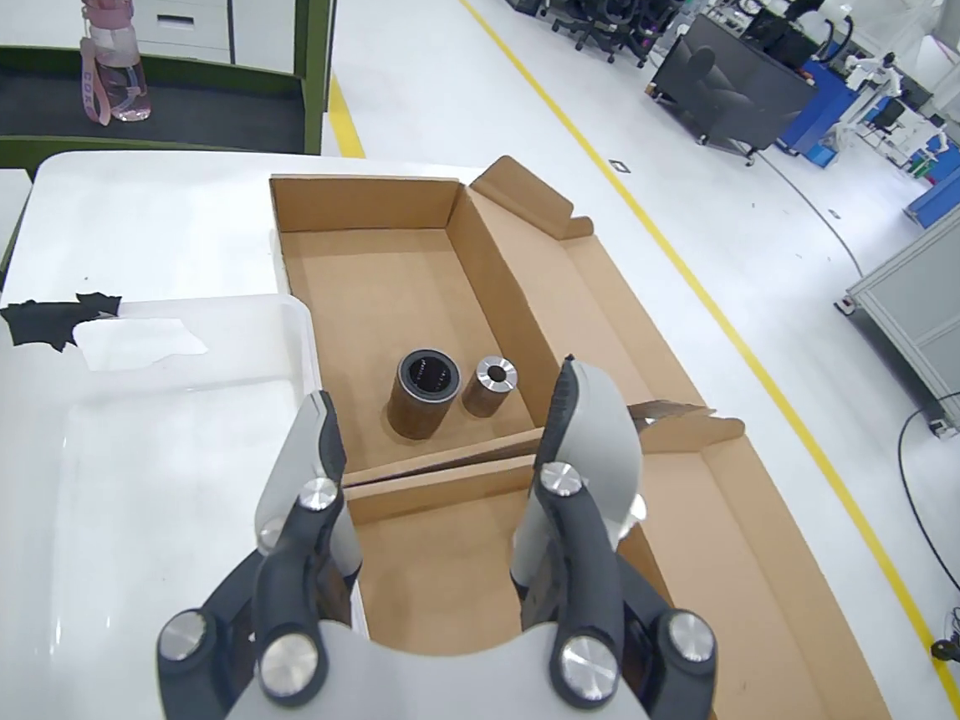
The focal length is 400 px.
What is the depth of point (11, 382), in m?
0.244
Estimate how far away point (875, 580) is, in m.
1.243
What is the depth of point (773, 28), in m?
2.286
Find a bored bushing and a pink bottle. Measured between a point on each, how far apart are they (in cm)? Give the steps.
Bored bushing: at (427, 378), depth ≈ 33.8 cm
Pink bottle: at (112, 71), depth ≈ 65.8 cm
Gap across the image ≈ 81.6 cm
Depth gap = 65.8 − 33.8 = 32.0 cm
Total distance = √(gap across the image² + depth gap²) = √(81.6² + 32.0²) = 87.7 cm
